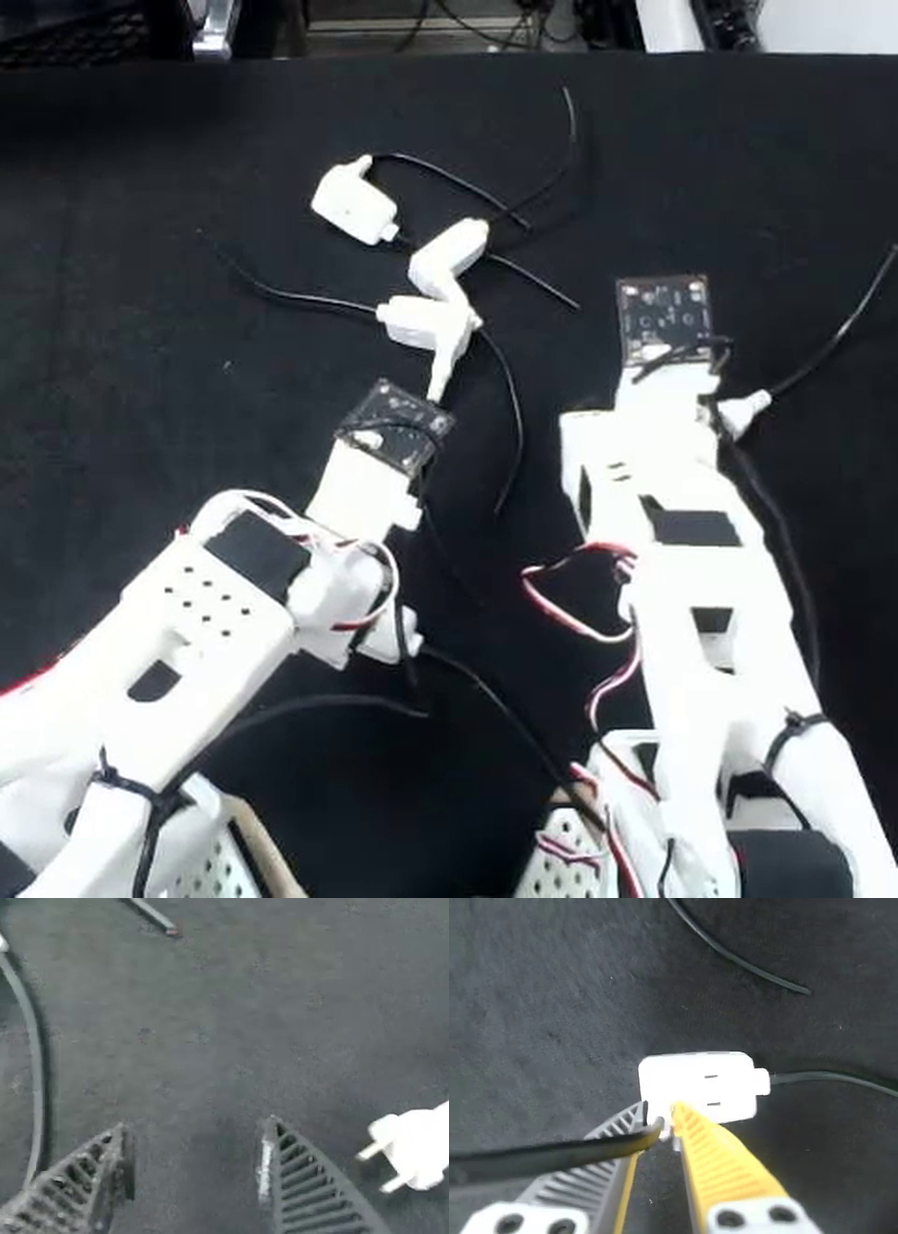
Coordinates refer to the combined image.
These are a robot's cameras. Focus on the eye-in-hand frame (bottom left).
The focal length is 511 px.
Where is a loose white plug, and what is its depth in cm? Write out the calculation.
Location: (417, 1143)
Edge pixels: (417, 1110), (439, 1181)
Apparent span = sqrt((439 - 417)**2 + (1181 - 1110)**2) = 74 px
True span ~ 2.2 cm
Depth = focal length * true span / apparent span = 511 * 2.2 / 74 = 15.2 cm
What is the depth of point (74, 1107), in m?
0.171
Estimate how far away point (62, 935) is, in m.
0.189
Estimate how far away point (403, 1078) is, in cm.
17.5
